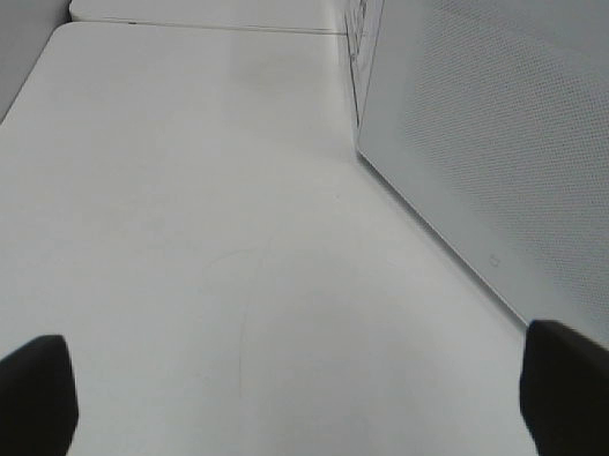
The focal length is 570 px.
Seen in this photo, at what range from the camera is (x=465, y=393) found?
0.38 m

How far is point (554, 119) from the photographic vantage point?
332 mm

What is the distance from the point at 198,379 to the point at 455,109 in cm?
25.2

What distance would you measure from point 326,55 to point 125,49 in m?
0.22

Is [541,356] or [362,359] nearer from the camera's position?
[541,356]

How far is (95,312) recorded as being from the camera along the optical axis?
401 millimetres

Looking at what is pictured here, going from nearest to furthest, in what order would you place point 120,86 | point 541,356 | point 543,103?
point 541,356
point 543,103
point 120,86

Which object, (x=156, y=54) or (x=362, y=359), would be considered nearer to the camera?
(x=362, y=359)

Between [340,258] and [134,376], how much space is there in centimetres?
17.4

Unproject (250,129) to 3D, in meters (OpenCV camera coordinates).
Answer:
(-0.052, -0.094, 0.543)

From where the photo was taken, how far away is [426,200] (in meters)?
0.46

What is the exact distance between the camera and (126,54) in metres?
0.61

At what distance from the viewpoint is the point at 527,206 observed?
1.225ft

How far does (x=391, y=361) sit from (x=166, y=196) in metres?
0.23

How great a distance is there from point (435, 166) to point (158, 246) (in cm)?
22.2

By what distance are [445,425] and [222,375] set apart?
0.14 metres

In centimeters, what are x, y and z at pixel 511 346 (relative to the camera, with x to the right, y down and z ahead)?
(14.4, 8.3, 40.5)

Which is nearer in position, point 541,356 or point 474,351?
point 541,356

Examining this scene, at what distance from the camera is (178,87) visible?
1.909ft

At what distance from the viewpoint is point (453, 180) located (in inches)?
16.79

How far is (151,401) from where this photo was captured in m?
0.36

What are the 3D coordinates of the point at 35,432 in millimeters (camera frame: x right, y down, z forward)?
(-48, 37, 103)

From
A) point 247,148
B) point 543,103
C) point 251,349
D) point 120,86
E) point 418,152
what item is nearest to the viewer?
point 543,103
